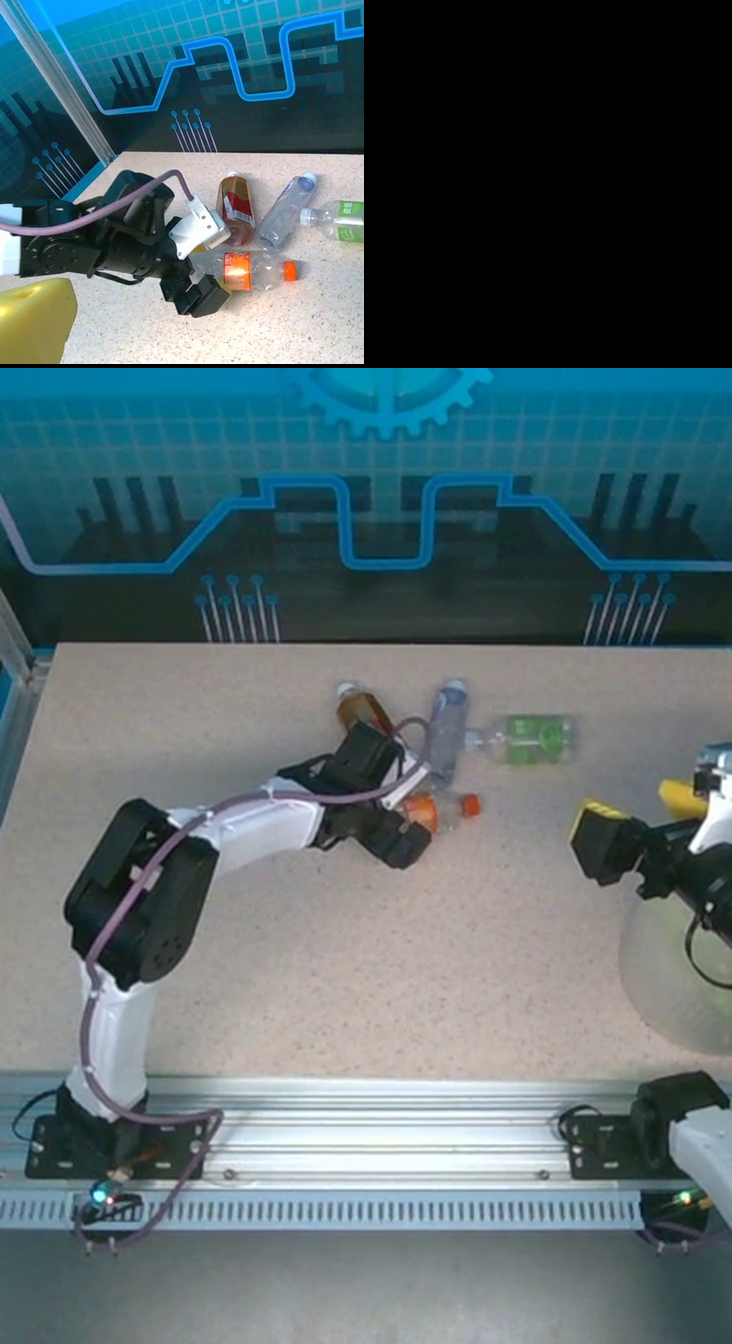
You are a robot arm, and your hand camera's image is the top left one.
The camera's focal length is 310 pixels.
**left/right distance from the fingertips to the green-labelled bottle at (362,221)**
21.2cm to the right.

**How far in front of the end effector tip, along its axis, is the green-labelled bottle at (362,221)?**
Around 32.4cm forward.

